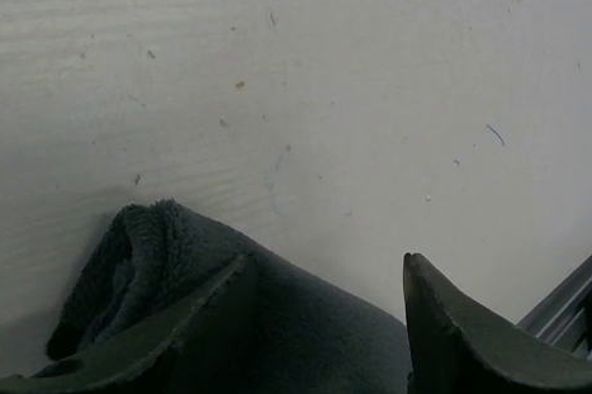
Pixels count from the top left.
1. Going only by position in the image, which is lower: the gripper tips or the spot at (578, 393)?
The spot at (578, 393).
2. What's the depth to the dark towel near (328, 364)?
Around 0.166 metres.
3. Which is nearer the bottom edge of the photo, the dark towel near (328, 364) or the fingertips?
The dark towel near (328, 364).
